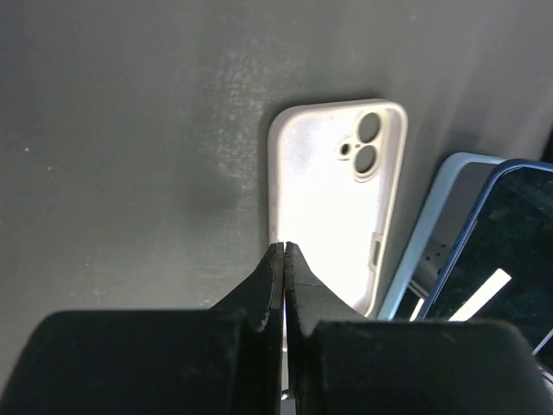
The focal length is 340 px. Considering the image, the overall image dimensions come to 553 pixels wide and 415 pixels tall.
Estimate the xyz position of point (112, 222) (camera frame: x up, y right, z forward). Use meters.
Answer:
(-0.006, -0.067, 0.141)

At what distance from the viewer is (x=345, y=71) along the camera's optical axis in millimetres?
161

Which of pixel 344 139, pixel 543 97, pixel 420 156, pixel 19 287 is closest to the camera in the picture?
pixel 19 287

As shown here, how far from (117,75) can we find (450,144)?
7.75 inches

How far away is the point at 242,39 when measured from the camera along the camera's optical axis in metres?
0.133

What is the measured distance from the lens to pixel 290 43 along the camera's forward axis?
0.470 ft

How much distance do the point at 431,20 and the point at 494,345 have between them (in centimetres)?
18.5

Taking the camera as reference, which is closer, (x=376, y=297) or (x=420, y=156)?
(x=420, y=156)

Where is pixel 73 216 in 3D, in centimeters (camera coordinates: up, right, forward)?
(-0.4, -7.8, 13.3)

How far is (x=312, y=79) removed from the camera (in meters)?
0.155

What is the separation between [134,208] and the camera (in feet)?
0.468

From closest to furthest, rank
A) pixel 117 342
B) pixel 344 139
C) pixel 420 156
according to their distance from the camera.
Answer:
1. pixel 117 342
2. pixel 344 139
3. pixel 420 156

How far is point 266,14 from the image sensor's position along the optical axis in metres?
0.133

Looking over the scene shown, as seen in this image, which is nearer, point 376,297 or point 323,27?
point 323,27

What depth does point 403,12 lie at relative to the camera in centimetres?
16.2

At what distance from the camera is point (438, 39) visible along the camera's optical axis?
0.178 metres

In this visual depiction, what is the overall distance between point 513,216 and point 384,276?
0.319 feet

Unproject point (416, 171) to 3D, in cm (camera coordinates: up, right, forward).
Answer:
(2.3, 8.9, 21.5)

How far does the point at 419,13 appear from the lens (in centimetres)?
16.6

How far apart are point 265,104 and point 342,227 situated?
89mm

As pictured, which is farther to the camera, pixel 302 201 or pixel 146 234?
pixel 302 201

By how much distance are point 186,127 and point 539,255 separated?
0.630 ft

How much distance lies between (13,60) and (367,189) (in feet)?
0.546
